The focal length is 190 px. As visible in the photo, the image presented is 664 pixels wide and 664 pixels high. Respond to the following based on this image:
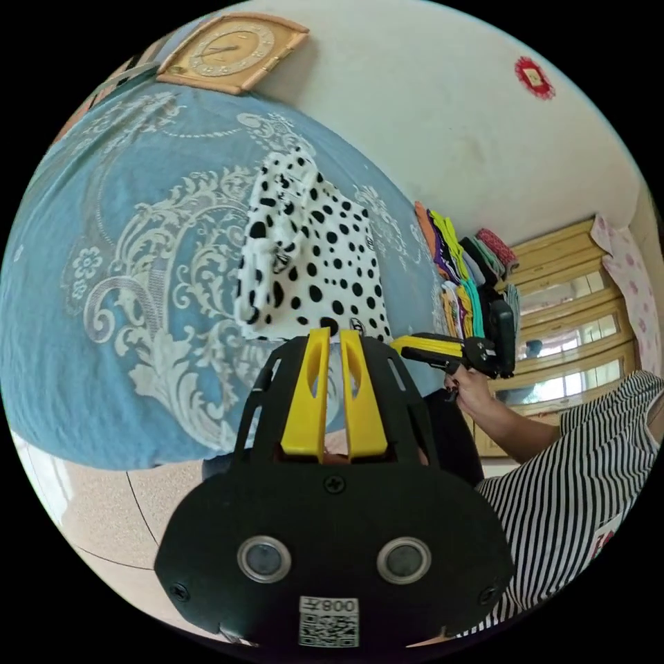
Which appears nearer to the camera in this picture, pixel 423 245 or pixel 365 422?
pixel 365 422

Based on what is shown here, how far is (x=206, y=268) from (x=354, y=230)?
1.230ft

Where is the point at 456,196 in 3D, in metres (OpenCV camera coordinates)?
(0.916, -1.049, 1.040)

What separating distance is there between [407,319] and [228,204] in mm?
559

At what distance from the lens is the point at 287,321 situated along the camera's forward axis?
28.7 centimetres

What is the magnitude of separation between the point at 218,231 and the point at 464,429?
847 mm

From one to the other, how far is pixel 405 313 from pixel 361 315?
0.261m

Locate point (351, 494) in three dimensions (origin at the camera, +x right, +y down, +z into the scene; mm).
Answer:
(5, 44, 45)

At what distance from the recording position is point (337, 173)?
547mm

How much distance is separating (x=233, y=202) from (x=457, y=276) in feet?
4.345

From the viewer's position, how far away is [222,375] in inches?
8.42

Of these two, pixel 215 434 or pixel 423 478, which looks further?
pixel 215 434

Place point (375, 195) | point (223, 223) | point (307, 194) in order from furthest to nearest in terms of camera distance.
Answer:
point (375, 195)
point (307, 194)
point (223, 223)

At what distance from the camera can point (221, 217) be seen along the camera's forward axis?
0.257 metres

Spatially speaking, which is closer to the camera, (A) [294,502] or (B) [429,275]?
(A) [294,502]

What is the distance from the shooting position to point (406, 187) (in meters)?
1.013

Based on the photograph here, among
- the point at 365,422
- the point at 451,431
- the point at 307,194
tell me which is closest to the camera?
the point at 365,422

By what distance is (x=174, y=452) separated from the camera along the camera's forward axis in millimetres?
152

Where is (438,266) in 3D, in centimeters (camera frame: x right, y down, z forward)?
(64.8, -44.3, 105.7)

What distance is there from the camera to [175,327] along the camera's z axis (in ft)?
0.624

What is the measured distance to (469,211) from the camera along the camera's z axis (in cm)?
116.4

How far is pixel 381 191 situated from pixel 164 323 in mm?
1016

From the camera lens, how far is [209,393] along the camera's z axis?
19.7cm
